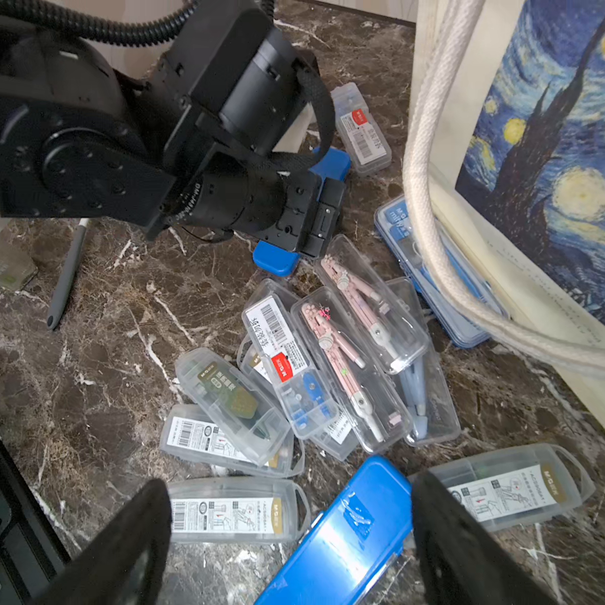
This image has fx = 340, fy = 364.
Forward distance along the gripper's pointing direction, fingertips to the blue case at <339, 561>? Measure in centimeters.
roughly 8.0 cm

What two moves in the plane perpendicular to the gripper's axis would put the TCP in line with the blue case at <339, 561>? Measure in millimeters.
right 36 mm, down 183 mm

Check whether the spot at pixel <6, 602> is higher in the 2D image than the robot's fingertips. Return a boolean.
false

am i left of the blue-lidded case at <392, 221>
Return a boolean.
true

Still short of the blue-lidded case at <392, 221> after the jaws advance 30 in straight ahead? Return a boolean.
false

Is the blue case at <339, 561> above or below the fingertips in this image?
below

